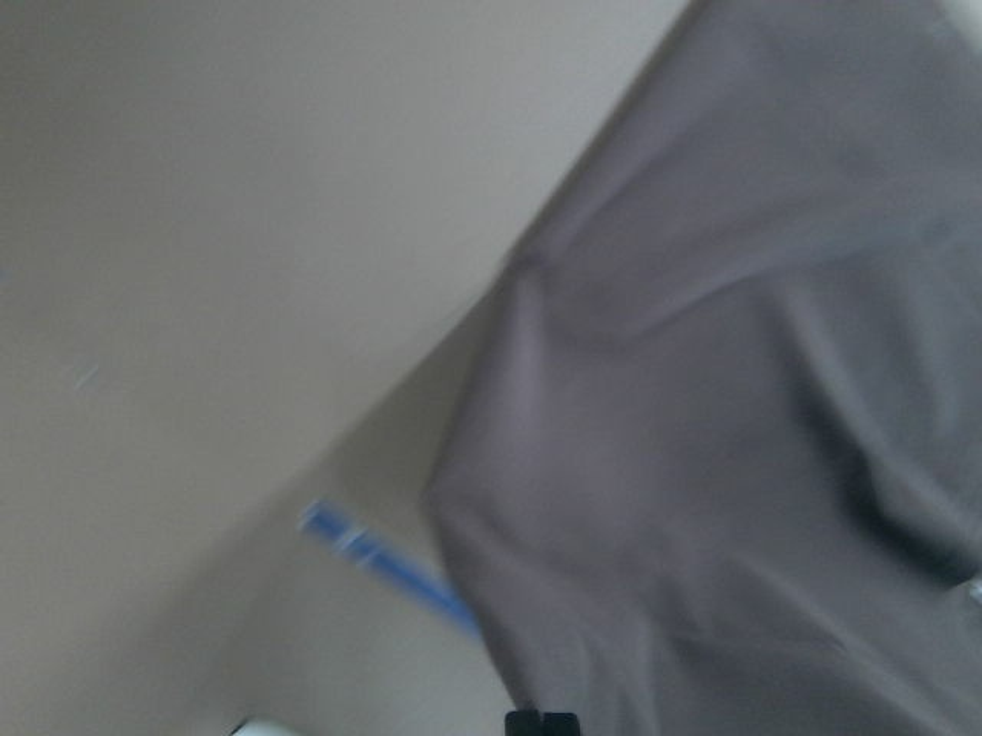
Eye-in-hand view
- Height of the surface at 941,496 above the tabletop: 2 centimeters
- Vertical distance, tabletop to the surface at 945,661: 4 centimeters
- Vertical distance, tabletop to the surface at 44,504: 0 centimeters
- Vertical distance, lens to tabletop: 31 centimeters
